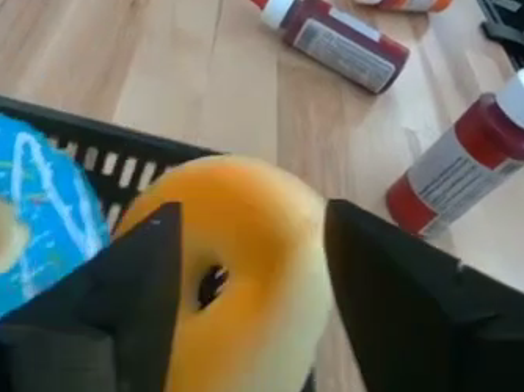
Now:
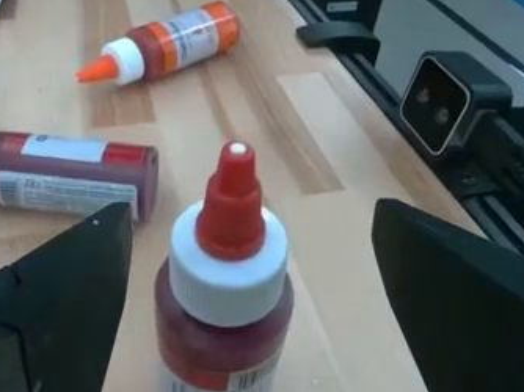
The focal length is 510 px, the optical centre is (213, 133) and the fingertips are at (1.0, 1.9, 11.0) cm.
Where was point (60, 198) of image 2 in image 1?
[341, 53]
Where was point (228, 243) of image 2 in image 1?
out of view
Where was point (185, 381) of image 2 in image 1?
[472, 157]
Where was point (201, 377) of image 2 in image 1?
[488, 156]
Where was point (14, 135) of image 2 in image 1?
[322, 1]
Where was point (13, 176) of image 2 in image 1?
[319, 26]
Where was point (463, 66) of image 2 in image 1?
out of view
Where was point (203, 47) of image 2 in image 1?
[423, 2]
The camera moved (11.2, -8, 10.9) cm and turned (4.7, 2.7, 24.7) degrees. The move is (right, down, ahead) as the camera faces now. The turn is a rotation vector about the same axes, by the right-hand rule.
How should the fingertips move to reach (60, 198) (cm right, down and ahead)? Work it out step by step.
In image 1: (341, 53)
Lens distortion: small
With the camera's turn undone = (341, 53) rotated by (-4.7, -2.7, -24.7) degrees = (280, 55)
Disparity in x = 280 - 60 = 220 px
Pixels from centre = 280 - 213 = 67 px
Depth = (focal length * move right - pixels from centre * move ahead) / disparity = (510 * 11.2 - 67 * 10.9) / 220 = (5712 - 730.3) / 220 = 4981.7 / 220 = 22.6 cm
Right of the camera = (x - centre x) * depth / focal length = (60 - 213) * 22.6 / 510 = -6.8 cm
Down from the camera = (y - centre y) * depth / focal length = (198 - 133) * 22.6 / 510 = 2.9 cm
From the fingertips = (right, down, depth) - fingertips = (-6.8, 2.9, 22.6) - (1.0, 1.9, 11.0) = (-7.8, 1.0, 11.6) cm
Between the fingers? no
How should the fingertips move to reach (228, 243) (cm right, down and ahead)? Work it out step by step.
In image 1: out of view, so can't triangulate
Depth by eye ≈ 10.7 cm
Right of the camera = (x - centre x) * depth / focal length = (228 - 213) * 10.7 / 510 = 0.3 cm
Down from the camera = (y - centre y) * depth / focal length = (243 - 133) * 10.7 / 510 = 2.3 cm
From the fingertips = (right, down, depth) - fingertips = (0.3, 2.3, 10.7) - (1.0, 1.9, 11.0) = (-0.7, 0.4, -0.3) cm
Between the fingers? yes
